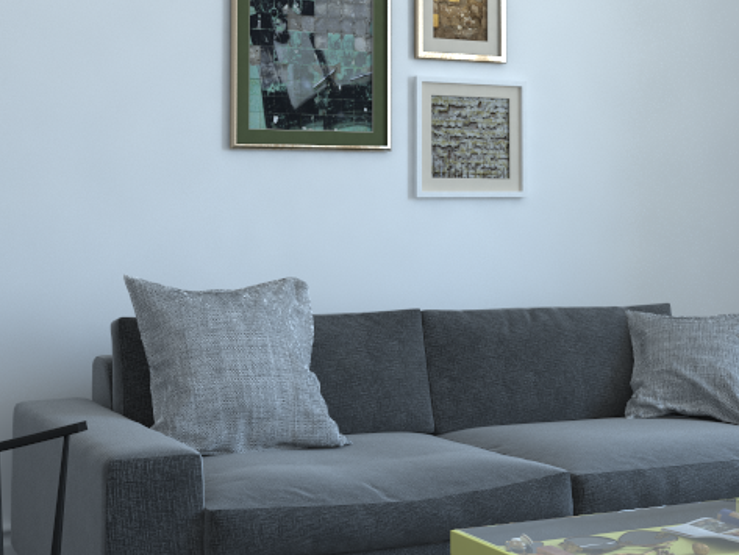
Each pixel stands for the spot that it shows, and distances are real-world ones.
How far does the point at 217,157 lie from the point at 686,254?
1.85 metres

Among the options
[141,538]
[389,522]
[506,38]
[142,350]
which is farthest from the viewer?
[506,38]

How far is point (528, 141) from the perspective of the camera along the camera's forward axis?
477 cm

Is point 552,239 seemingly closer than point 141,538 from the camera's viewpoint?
No

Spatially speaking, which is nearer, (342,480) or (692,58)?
(342,480)

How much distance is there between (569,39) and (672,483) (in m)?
1.84

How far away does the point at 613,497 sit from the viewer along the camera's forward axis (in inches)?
138

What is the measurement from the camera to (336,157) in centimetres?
446

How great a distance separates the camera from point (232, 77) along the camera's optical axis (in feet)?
14.0

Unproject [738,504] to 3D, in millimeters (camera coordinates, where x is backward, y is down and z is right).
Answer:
(-10055, 1615, 2649)

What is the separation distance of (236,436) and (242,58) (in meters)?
1.30

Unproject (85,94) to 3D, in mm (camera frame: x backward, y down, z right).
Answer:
(-4100, -548, -852)

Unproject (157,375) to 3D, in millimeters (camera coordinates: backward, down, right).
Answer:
(-3637, 253, -554)

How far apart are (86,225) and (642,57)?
213cm

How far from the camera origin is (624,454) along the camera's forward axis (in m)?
3.65

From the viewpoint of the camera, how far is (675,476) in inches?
142

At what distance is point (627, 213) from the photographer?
496 cm

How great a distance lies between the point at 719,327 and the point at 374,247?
113cm

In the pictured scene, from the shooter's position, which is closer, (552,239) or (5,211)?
(5,211)

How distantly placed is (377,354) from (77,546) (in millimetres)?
1180

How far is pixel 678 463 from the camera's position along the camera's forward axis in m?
3.64

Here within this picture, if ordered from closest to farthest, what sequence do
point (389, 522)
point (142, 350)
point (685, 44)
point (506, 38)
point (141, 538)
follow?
point (141, 538) < point (389, 522) < point (142, 350) < point (506, 38) < point (685, 44)

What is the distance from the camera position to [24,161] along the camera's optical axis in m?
4.03
